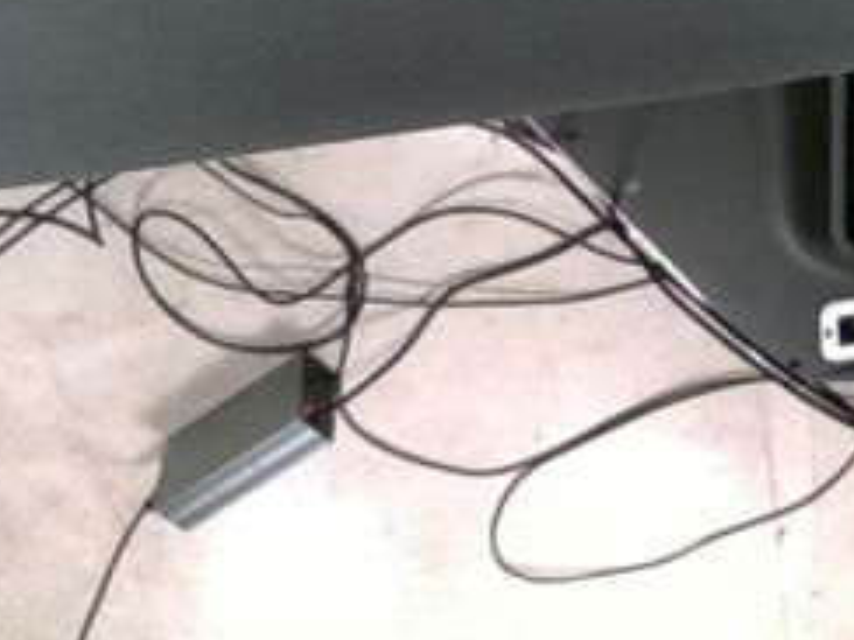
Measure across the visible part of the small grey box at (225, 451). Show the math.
Real size ~ 22.4 cm
Edges: (153, 497), (333, 384)
Size in pixels = sqrt((333 - 153)**2 + (497 - 384)**2) = 213 px
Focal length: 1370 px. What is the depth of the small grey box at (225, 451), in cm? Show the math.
Distance from the camera = focal length * real size / size in pixels = 1370 * 22.4 / 213 = 144.1 cm
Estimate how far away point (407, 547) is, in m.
1.57
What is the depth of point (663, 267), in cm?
92.7
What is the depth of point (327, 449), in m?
1.47
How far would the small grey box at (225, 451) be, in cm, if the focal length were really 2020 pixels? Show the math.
Distance from the camera = focal length * real size / size in pixels = 2020 * 22.4 / 213 = 212.4 cm
